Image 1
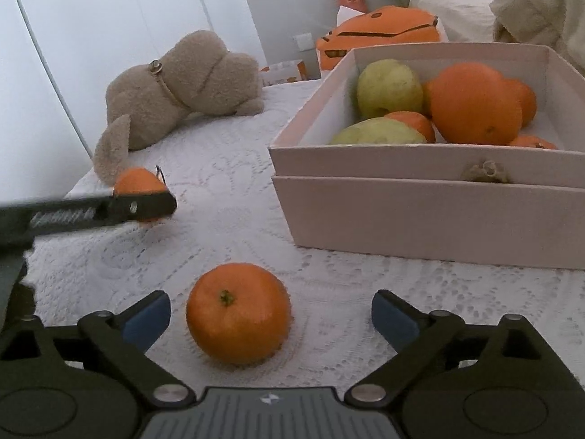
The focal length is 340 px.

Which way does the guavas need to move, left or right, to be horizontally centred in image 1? Left.
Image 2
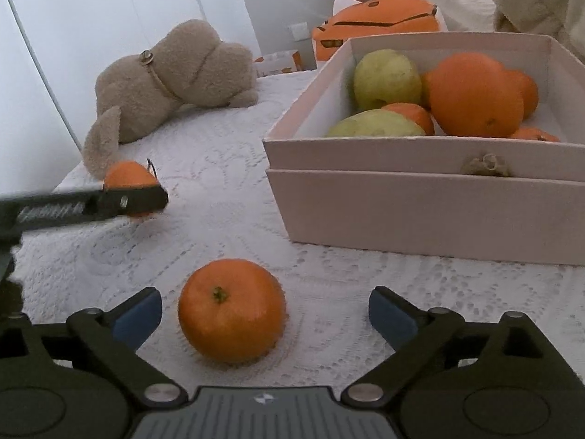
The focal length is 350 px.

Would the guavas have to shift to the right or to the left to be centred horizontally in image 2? Left.
